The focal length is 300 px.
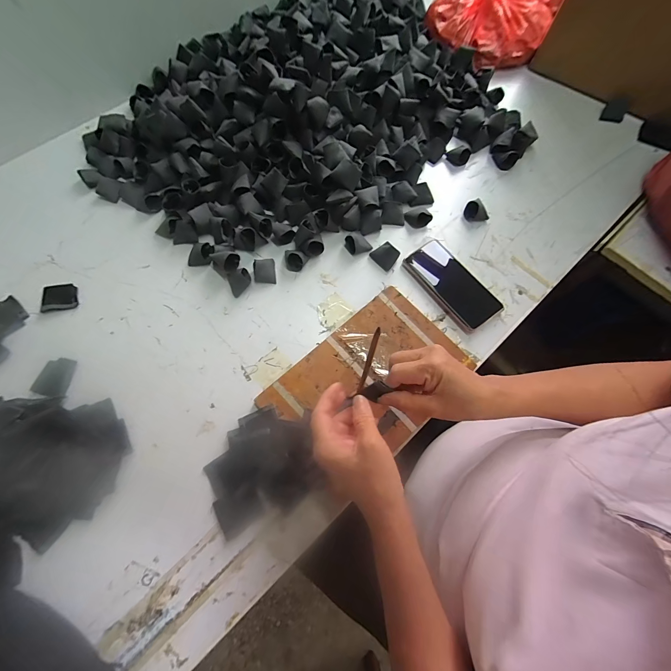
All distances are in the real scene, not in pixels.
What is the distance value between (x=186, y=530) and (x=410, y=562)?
0.945ft

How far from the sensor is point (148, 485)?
0.387 metres

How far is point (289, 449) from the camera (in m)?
0.384

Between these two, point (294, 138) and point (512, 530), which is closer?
point (512, 530)

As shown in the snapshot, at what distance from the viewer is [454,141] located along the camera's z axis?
60.9cm

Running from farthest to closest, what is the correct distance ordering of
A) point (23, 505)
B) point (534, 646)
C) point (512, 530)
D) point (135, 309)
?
1. point (135, 309)
2. point (23, 505)
3. point (512, 530)
4. point (534, 646)

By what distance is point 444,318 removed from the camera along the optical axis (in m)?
0.477

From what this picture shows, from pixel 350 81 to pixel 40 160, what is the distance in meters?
0.627

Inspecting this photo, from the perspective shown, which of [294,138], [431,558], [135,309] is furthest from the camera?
[294,138]

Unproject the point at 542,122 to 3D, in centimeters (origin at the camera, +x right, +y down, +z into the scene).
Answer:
(40.7, -41.8, 59.5)

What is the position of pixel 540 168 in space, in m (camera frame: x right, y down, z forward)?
(0.393, -0.321, 0.581)

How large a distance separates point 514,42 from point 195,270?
0.808 m

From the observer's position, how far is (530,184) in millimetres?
574

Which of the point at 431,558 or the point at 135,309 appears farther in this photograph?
the point at 135,309

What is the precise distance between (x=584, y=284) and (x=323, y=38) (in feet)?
2.353

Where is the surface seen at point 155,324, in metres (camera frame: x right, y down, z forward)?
(-0.281, -0.017, 0.466)

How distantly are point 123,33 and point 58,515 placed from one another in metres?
1.035

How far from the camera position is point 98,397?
1.376ft

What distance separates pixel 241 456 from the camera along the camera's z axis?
0.389m

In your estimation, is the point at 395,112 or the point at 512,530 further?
the point at 395,112

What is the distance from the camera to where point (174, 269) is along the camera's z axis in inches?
19.81

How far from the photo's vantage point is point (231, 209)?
1.684ft

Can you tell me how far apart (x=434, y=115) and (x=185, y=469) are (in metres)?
0.729
